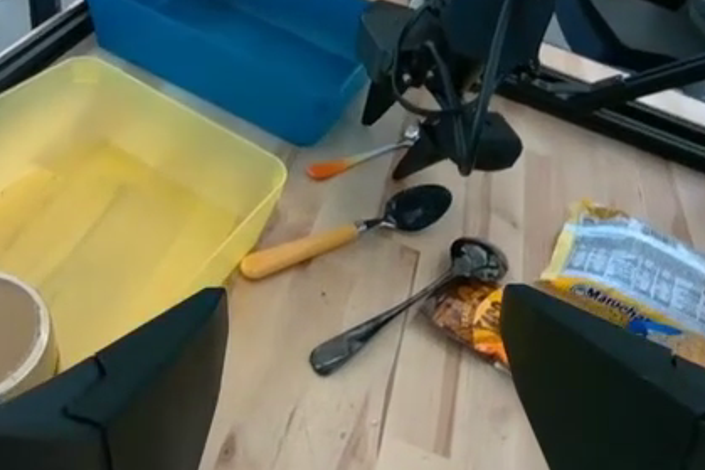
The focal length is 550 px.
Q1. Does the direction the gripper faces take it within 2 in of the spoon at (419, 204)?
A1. Nope

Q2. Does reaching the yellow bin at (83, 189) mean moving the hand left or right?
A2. Left

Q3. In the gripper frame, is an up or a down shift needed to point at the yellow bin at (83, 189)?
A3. Down

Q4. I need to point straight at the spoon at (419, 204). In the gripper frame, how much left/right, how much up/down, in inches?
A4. Right: 2.9 in and down: 3.6 in

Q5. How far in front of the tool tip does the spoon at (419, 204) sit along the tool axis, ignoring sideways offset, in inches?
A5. 13.0 in

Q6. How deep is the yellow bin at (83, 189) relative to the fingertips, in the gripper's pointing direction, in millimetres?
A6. 286 mm

